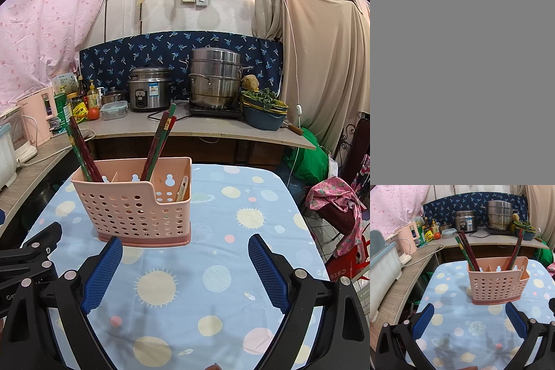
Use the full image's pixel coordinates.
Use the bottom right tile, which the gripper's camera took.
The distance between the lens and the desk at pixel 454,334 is 23cm.
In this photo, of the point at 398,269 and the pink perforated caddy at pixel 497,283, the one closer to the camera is the pink perforated caddy at pixel 497,283.
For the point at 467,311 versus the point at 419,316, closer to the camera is the point at 419,316.
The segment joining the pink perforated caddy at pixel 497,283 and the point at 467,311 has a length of 14cm.
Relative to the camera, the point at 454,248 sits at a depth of 78cm.
